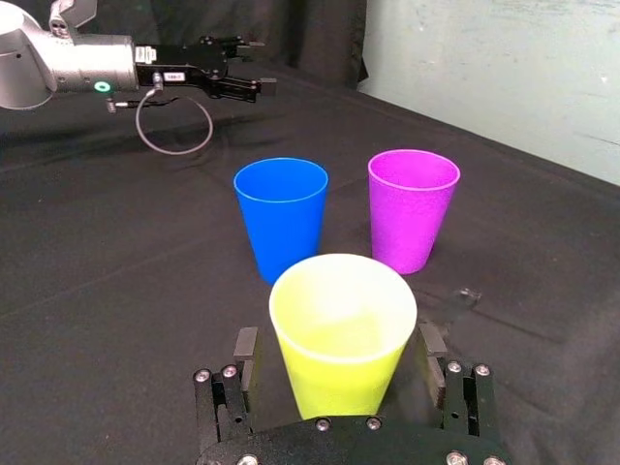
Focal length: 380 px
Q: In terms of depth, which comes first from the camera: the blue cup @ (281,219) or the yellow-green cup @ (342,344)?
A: The yellow-green cup
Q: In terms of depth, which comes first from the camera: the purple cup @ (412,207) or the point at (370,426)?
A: The point at (370,426)
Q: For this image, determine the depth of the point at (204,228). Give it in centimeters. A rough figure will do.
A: Around 35 cm
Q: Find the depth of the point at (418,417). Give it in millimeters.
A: Around 208 mm
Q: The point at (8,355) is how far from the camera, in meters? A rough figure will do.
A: Around 0.24 m
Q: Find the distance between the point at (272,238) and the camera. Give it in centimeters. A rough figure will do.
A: Around 25 cm
